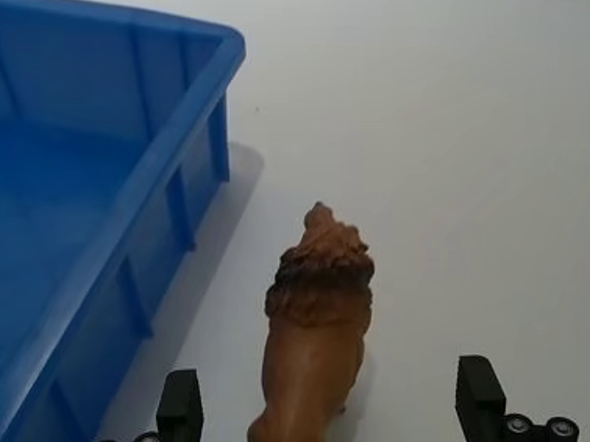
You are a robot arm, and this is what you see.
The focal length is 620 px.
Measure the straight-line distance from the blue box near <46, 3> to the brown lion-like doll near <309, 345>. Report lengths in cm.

20.3 cm

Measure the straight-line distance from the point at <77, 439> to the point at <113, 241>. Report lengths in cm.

6.6 cm

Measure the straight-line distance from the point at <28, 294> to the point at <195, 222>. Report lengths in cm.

7.4 cm

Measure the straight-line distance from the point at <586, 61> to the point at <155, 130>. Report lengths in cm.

27.5 cm

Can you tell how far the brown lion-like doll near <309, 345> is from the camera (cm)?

18.2 cm

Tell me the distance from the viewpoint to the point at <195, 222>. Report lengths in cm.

27.6 cm

